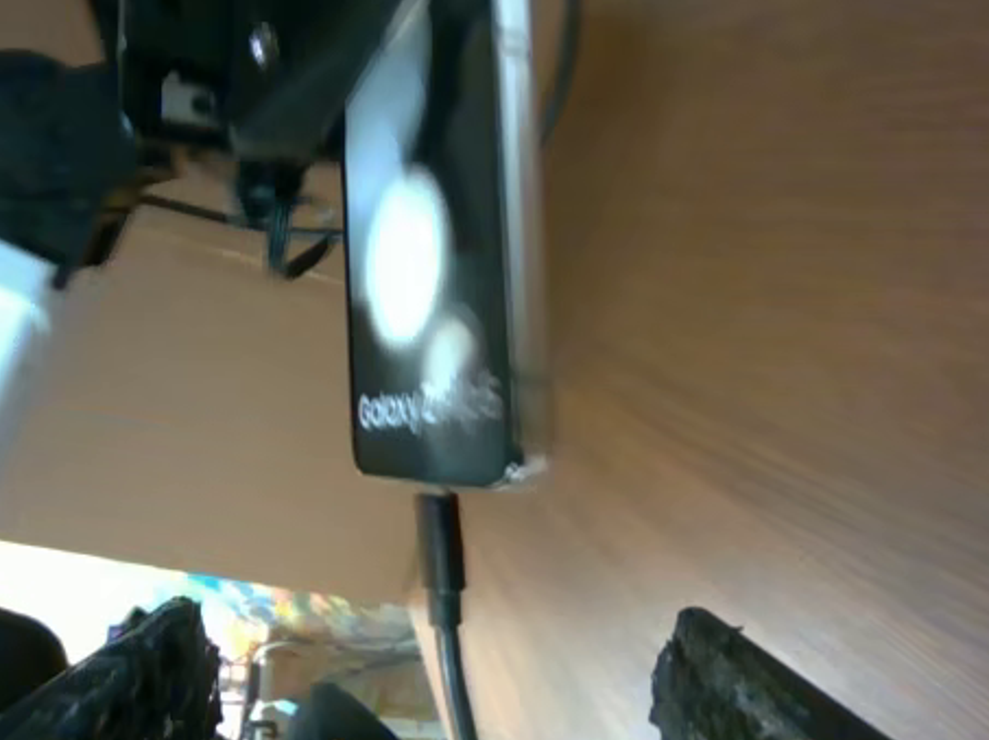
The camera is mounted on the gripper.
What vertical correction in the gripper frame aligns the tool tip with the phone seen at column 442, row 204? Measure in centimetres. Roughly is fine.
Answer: Up by 5 centimetres
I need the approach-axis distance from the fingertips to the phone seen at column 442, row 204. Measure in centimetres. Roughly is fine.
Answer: Approx. 6 centimetres
